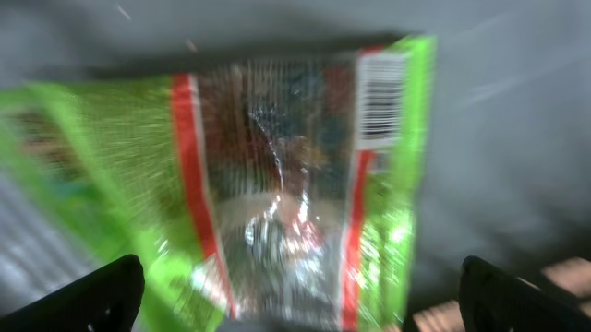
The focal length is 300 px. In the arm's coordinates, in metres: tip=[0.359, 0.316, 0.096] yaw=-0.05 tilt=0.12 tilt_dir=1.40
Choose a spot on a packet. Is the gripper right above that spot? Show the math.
Packet: at (247, 160)
Spot straight below the gripper: (293, 203)
Gap right in the picture ≈ -0.022 m
Gap up in the picture ≈ 0.021 m
Picture right, in the arm's axes = (cos(yaw), sin(yaw)) = (cos(-0.05), sin(-0.05)) = (0.999, -0.050)
Picture up, in the arm's axes = (-sin(yaw), cos(yaw)) = (0.050, 0.999)
Move = gap right × picture right + gap up × picture up = -0.022 × (0.999, -0.050) + 0.021 × (0.050, 0.999) = (-0.021, 0.022) m
New position = tip + move = (0.359, 0.316) + (-0.021, 0.022) = (0.338, 0.338) m
Length of the move = √((-0.021)² + 0.022²) = 0.030 m
Lined up (within 0.02 m)? 0.030 ≥ 0.02, so no
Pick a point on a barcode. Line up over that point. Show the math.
Barcode: at (382, 65)
Spot straight below the gripper: (293, 203)
Gap right in the picture ≈ 0.037 m
Gap up in the picture ≈ 0.063 m
Picture right, in the arm's axes = (cos(yaw), sin(yaw)) = (cos(-0.05), sin(-0.05)) = (0.999, -0.050)
Picture up, in the arm's axes = (-sin(yaw), cos(yaw)) = (0.050, 0.999)
Move = gap right × picture right + gap up × picture up = 0.037 × (0.999, -0.050) + 0.063 × (0.050, 0.999) = (0.040, 0.061) m
New position = tip + move = (0.359, 0.316) + (0.040, 0.061) = (0.399, 0.377) m
Length of the move = √(0.040² + 0.061²) = 0.073 m
Lined up already (within 0.02 m)? 0.073 ≥ 0.02, so no
